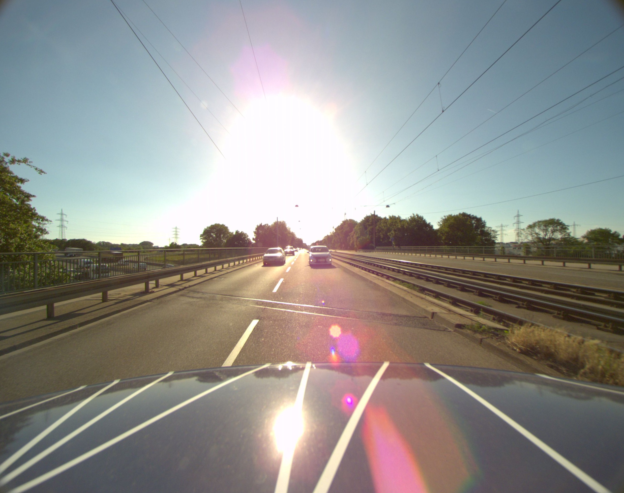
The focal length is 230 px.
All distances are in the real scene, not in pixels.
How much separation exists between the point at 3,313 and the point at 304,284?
7783 mm

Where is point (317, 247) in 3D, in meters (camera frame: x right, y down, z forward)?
(0.42, 0.11, 19.51)

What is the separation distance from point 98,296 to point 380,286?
794 centimetres

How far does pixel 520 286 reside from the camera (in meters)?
8.50

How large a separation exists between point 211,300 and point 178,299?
1.33 metres

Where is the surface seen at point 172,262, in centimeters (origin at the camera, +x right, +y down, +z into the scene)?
(-938, 108, 1524)

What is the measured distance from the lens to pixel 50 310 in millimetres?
4573

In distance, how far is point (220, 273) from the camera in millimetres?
13996

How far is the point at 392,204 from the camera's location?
3490 cm

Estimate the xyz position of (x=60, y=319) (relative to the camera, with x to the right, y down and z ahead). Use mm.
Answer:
(-5855, 1695, 5249)

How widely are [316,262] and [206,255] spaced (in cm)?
1028

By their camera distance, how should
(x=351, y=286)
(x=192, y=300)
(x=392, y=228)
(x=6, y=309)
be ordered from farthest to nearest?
(x=392, y=228), (x=351, y=286), (x=192, y=300), (x=6, y=309)

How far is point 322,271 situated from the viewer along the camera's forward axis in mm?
13653

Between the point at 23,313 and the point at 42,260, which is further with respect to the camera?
the point at 42,260

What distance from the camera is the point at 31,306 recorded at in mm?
4234

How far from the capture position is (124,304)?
6.53m

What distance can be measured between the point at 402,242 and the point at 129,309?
2096 inches

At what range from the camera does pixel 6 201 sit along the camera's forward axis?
28.7 feet

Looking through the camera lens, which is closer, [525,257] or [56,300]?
[56,300]

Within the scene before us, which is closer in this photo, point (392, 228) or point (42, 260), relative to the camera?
point (42, 260)

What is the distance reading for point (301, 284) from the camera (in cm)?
974

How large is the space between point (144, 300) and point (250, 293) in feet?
10.6

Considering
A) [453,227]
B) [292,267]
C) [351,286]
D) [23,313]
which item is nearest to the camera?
[23,313]
